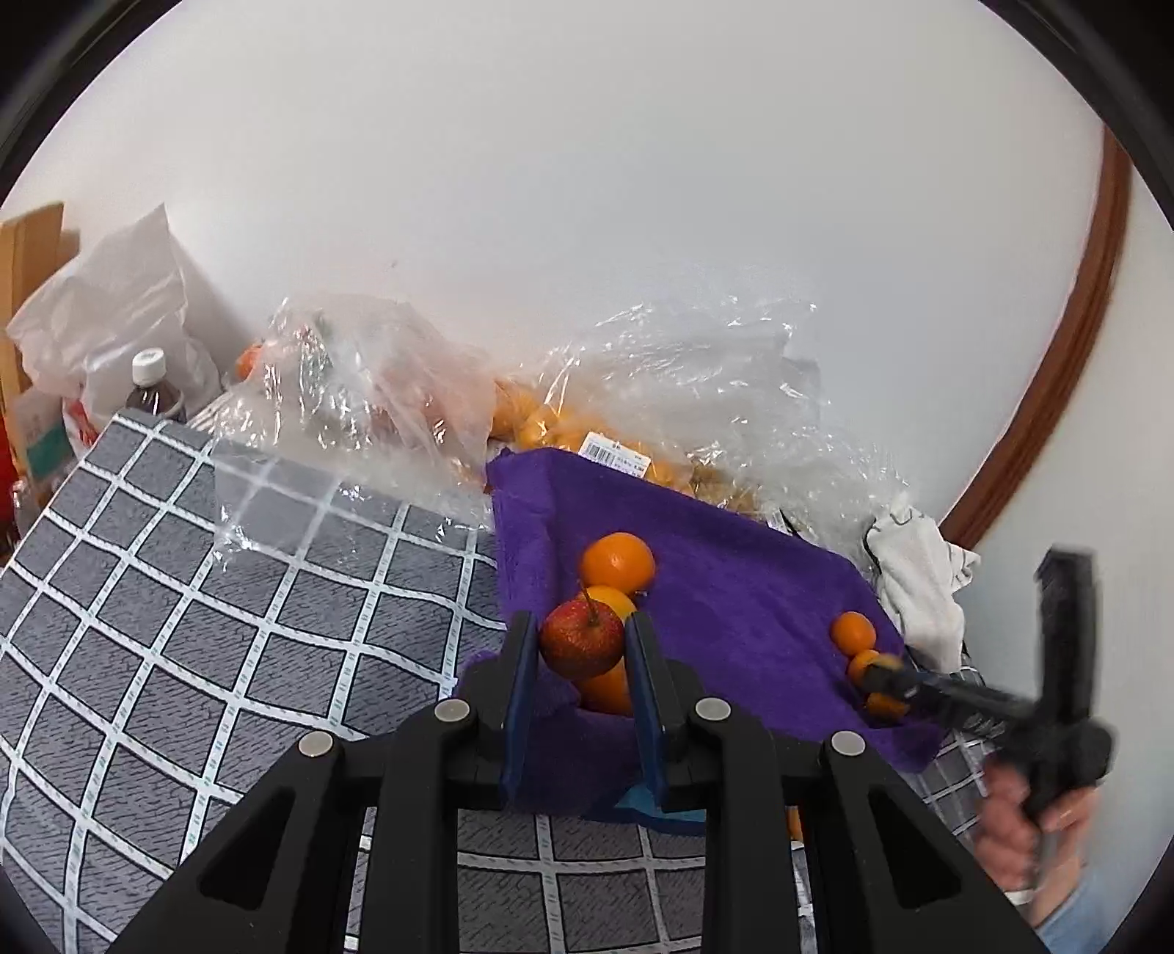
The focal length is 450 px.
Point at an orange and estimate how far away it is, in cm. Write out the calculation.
Pixel: (617, 561)
Edges: (583, 554), (654, 570)
Size in pixels = √((654 − 583)² + (570 − 554)²) = 73 px
Real size ≈ 4.0 cm
Depth = focal length × real size / size in pixels = 450 × 4.0 / 73 = 24.7 cm
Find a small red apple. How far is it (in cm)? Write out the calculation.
Pixel: (580, 637)
Edges: (563, 603), (601, 673)
Size in pixels = √((601 − 563)² + (673 − 603)²) = 80 px
Real size ≈ 2.1 cm
Depth = focal length × real size / size in pixels = 450 × 2.1 / 80 = 11.8 cm
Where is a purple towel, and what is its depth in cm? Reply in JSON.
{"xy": [743, 601], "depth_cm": 32.3}
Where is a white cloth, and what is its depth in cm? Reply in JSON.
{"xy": [923, 571], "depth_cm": 39.3}
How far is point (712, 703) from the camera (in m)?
0.08
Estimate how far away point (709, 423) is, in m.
0.43
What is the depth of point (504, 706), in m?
0.08
